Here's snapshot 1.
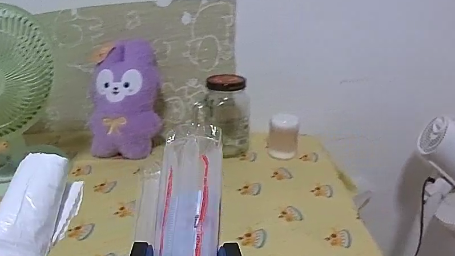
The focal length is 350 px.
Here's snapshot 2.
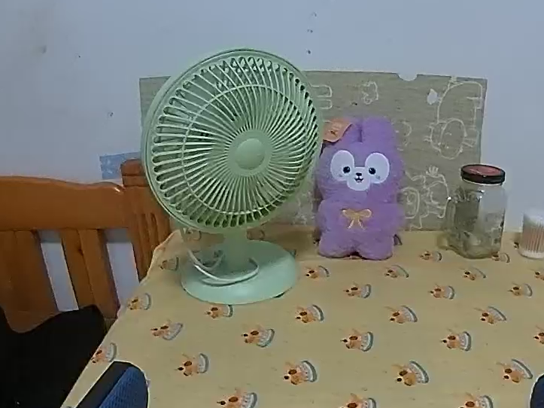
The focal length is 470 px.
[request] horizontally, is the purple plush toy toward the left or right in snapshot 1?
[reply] Left.
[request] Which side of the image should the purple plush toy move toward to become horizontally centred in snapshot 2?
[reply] Left.
